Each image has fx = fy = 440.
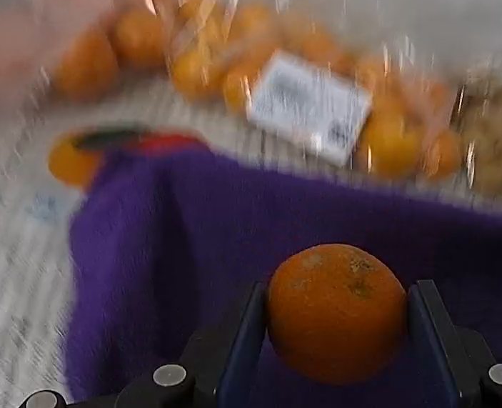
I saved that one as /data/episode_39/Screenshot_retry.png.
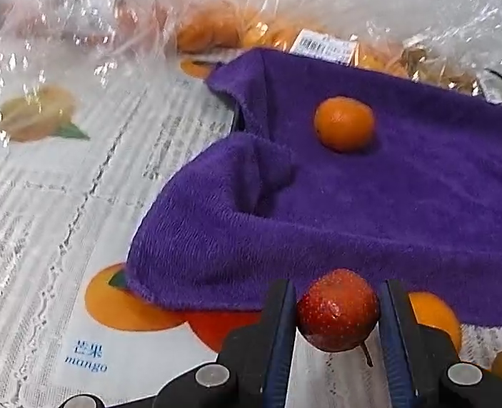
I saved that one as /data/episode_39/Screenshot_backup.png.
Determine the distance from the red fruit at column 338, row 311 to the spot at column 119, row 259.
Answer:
4.8 in
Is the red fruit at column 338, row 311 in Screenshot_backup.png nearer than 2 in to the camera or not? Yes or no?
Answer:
no
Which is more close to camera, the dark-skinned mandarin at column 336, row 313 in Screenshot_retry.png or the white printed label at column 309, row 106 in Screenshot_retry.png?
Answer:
the dark-skinned mandarin
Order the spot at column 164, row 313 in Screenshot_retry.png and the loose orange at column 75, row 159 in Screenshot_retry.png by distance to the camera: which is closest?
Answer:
the spot at column 164, row 313 in Screenshot_retry.png
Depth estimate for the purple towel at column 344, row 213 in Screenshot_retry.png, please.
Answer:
7.0 in
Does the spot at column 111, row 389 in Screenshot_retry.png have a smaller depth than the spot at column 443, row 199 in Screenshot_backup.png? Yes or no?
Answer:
yes
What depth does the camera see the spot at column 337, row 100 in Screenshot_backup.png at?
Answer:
11.2 in
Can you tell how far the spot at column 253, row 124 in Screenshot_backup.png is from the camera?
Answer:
10.0 in
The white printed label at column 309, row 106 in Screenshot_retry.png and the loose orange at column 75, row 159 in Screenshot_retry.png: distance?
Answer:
4.9 in
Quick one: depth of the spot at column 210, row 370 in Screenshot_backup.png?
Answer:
3.3 in
